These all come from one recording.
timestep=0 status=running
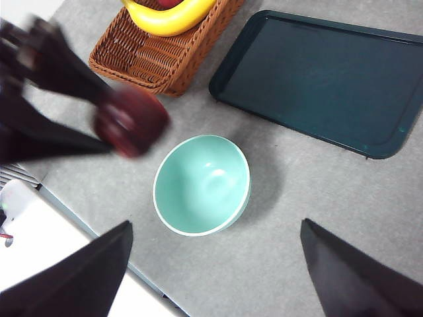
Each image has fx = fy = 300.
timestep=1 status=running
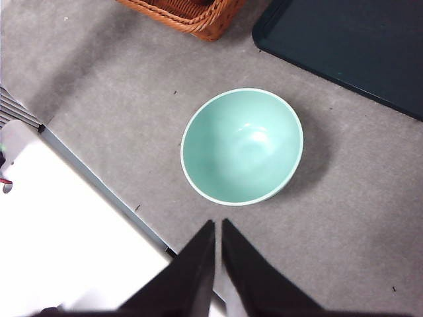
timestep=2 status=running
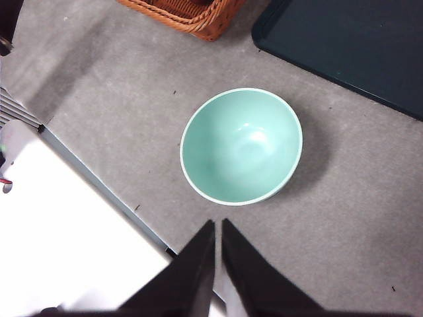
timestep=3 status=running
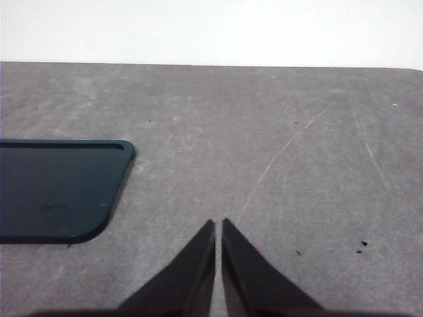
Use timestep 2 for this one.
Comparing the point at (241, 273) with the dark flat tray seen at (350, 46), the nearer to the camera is the point at (241, 273).
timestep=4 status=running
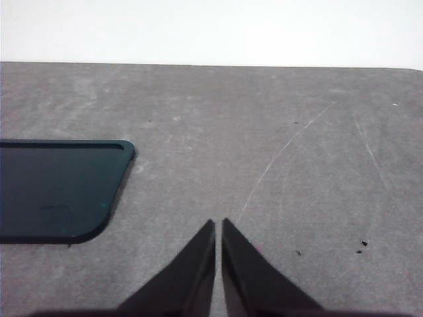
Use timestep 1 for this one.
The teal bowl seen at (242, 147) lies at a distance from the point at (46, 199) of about 28.0 cm.
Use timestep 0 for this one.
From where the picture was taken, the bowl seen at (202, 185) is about 39.5 cm away.
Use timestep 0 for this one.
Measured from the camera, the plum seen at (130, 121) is 19.9 cm away.
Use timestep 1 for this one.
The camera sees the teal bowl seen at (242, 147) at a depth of 33.9 cm.
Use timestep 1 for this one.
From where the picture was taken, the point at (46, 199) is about 40.9 cm away.
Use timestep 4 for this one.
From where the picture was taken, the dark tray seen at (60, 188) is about 31.2 cm away.
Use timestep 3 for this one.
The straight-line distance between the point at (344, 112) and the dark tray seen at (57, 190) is 42.9 cm.
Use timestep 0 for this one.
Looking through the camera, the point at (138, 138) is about 20.4 cm away.
